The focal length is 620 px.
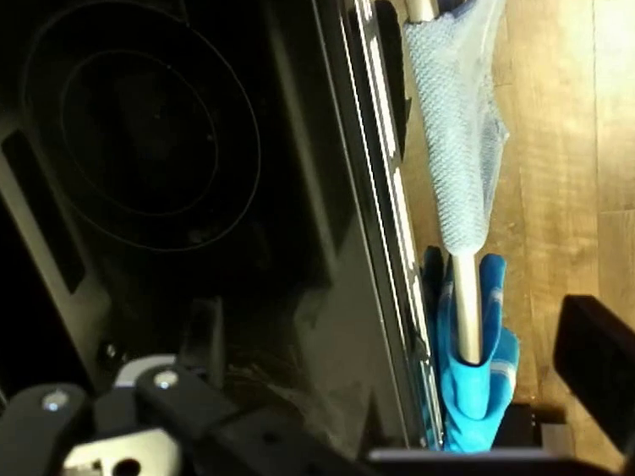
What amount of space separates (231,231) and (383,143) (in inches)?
6.19

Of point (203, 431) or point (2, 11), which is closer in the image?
point (203, 431)

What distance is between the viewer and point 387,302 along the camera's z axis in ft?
1.875

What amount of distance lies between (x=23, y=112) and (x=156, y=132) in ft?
0.450

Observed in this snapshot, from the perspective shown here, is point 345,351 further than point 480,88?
No

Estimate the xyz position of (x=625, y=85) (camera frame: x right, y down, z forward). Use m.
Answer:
(0.592, -0.293, 1.254)

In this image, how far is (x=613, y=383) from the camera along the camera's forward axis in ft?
0.455

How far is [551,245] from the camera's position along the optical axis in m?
1.438

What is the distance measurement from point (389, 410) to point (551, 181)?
903 mm

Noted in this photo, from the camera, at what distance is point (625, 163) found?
1.321 m

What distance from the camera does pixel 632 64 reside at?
123.4 cm

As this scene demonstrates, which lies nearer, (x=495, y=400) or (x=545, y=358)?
(x=495, y=400)

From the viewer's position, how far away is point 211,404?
0.346 feet

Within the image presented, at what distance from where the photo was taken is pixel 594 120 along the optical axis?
4.255ft

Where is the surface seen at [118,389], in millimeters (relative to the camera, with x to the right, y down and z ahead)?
(-39, 30, 118)

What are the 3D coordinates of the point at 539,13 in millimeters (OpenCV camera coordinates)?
(419, -428, 1232)

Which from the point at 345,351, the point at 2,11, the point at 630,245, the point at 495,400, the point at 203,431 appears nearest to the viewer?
the point at 203,431

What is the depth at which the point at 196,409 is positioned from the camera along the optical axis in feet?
0.343

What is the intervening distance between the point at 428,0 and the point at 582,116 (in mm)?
922

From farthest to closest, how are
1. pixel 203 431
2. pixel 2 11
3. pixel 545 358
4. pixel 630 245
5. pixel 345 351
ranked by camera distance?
pixel 545 358
pixel 630 245
pixel 345 351
pixel 2 11
pixel 203 431

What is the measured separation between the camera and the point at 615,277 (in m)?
1.440

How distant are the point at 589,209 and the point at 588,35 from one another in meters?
0.365

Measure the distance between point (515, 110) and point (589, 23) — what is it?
0.203m
